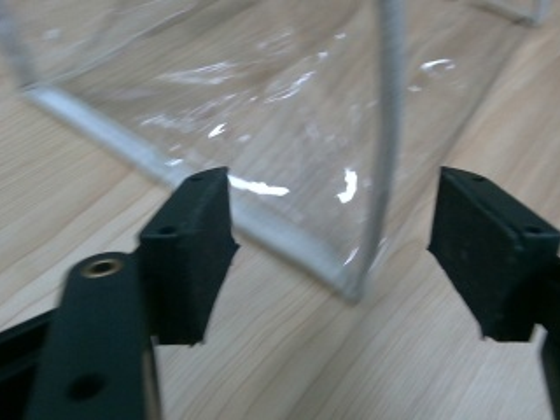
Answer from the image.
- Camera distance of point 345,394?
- 5.2 inches, roughly.
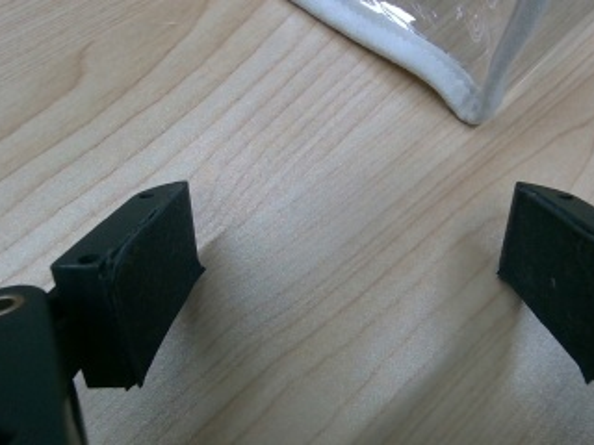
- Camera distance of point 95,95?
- 5.1 inches, roughly.
